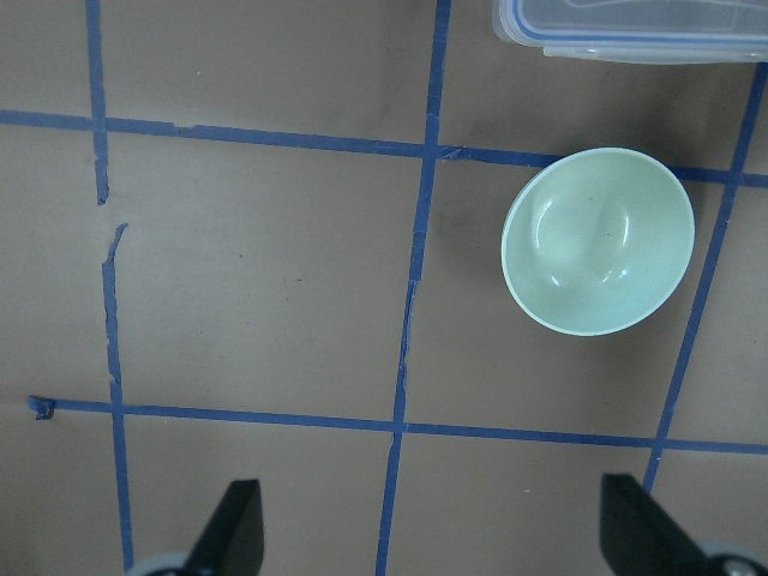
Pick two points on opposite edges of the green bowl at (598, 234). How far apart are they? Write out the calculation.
Actual size ≈ 13.3 cm
Opposite edges: (598, 149), (598, 334)
Apparent size = 334 - 149 = 185 px
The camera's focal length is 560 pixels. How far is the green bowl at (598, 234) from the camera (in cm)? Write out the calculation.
Distance = focal length × actual size / apparent size = 560 × 13.3 / 185 = 40.3 cm
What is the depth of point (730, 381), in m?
0.489
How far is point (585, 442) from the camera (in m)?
0.507
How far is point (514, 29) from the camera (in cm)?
33.0
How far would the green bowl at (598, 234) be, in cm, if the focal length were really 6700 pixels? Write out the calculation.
Distance = focal length × actual size / apparent size = 6700 × 13.3 / 185 = 481.7 cm
